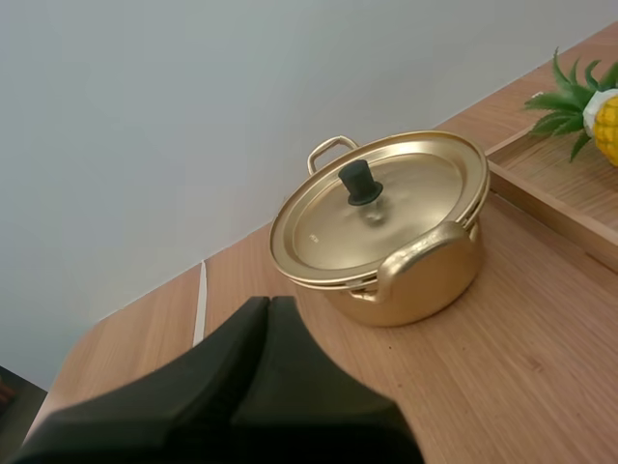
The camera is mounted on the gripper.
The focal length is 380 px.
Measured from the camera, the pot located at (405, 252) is 18.8 centimetres away.
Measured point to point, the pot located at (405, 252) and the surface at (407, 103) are 33.3 centimetres apart.
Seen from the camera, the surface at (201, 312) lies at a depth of 41.8 centimetres.
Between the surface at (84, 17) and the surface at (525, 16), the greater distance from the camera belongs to the surface at (525, 16).
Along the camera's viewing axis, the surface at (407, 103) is 46.7 centimetres out.
